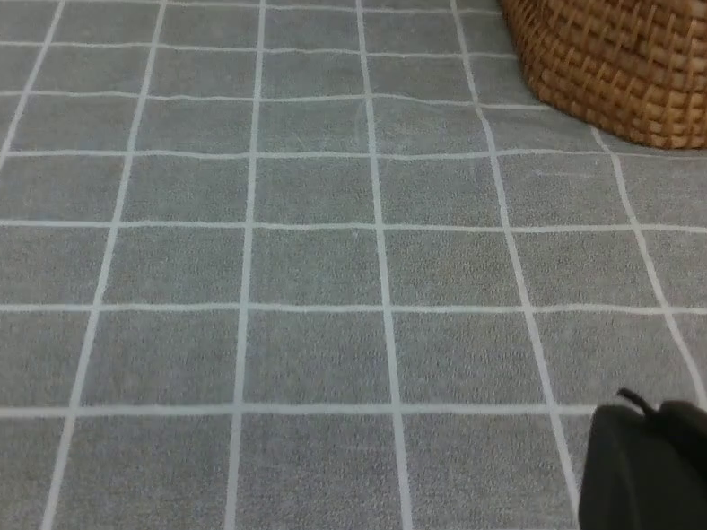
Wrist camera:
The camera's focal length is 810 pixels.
Report the depth value at the surface at <300, 11>. Measure in cm. Answer in JSON.
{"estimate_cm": 40.2}

Give me the range from the camera to the surface at <624, 124>. Measure in cm. Answer in JSON.
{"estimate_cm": 34.0}

Answer this for the image: the surface at <72, 316> closer to the camera than the surface at <33, 176>? Answer in JSON.
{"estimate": true}

How much distance lies between the surface at <624, 124> and the surface at <517, 225>, point to point (cm)? Answer in JSON.
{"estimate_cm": 7.7}

depth of the surface at <283, 267>
Measure in cm. Answer in JSON.
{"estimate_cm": 27.9}

How far into the scene is the surface at <175, 229>, counting from the camera (cm)? Answer in JSON.
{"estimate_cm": 28.8}

More than 17 cm between the camera and the surface at <517, 225>? Answer in JSON.
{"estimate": true}

